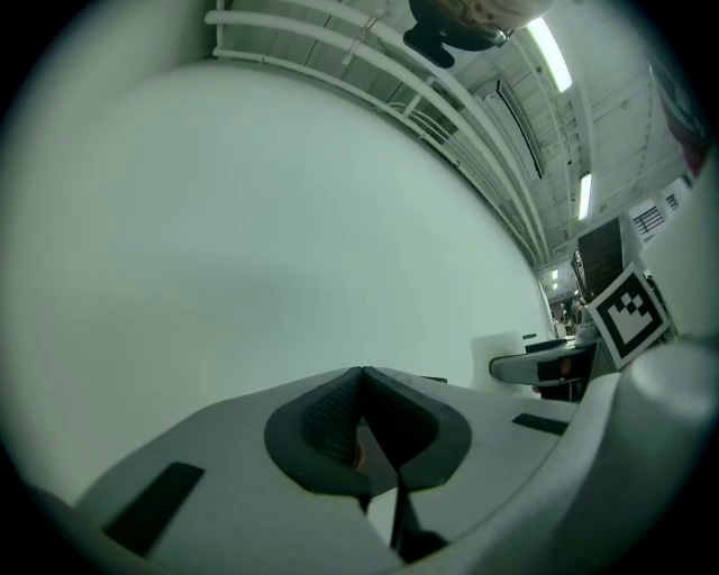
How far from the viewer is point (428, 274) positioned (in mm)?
424

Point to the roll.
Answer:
(502, 349)

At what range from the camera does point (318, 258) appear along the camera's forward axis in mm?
276

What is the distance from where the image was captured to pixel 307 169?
1.105ft

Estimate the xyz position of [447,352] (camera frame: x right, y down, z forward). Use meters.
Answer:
(0.212, 0.161, 0.367)

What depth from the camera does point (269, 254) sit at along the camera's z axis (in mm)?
235

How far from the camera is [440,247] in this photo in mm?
519

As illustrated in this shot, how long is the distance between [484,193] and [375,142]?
61.31 inches

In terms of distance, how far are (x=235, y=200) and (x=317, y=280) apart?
199 millimetres

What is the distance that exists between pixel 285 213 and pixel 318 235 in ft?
0.229

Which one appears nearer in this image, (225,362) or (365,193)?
(225,362)

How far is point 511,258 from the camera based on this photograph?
4.394ft

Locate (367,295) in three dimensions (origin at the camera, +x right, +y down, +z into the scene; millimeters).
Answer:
(14, 19, 302)

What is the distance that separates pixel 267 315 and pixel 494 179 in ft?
7.599

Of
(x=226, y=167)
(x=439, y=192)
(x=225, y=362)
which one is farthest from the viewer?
(x=439, y=192)

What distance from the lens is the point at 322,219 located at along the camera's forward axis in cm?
30.9

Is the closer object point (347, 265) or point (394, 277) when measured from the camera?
point (347, 265)

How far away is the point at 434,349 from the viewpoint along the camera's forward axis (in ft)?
1.133
